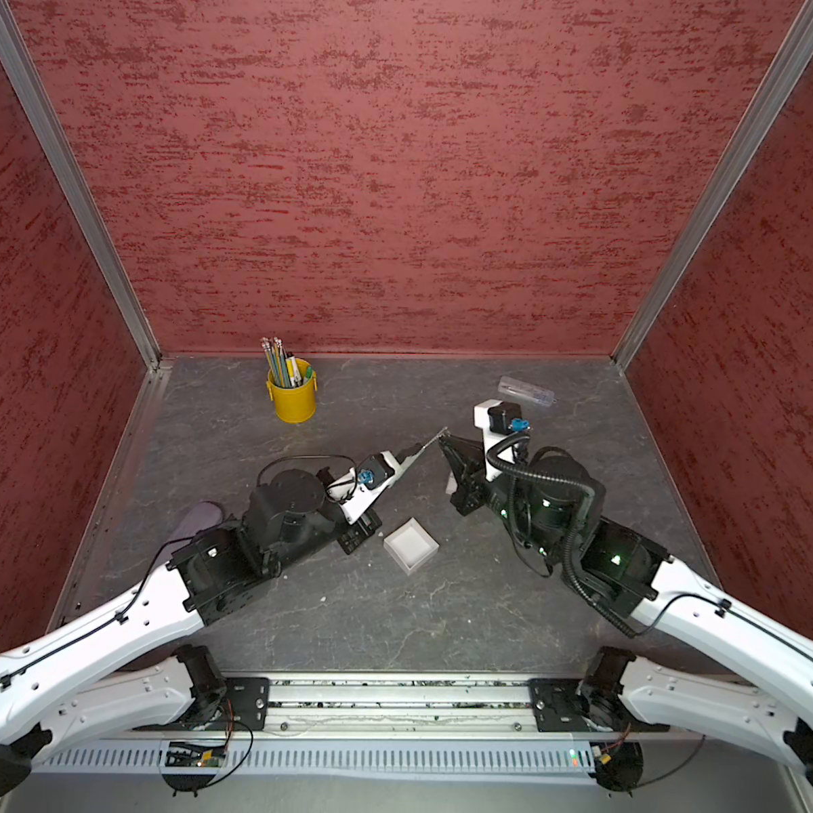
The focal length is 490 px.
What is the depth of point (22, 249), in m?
0.797
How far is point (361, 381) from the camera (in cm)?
119.0
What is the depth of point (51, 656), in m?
0.428
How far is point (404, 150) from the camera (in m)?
0.862
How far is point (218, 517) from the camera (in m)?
0.931
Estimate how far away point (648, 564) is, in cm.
50.0
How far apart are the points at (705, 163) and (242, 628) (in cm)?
116.9
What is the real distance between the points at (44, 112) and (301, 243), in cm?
47.1
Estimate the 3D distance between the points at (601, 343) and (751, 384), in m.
0.416
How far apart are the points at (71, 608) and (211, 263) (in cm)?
71.6
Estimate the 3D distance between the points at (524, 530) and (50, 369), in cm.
82.8
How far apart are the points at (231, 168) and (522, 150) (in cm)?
52.4
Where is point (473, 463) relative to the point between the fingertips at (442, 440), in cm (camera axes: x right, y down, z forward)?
2.6, 2.2, -7.8
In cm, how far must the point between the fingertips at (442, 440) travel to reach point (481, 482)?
10.5
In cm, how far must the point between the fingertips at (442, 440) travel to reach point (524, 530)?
17.1
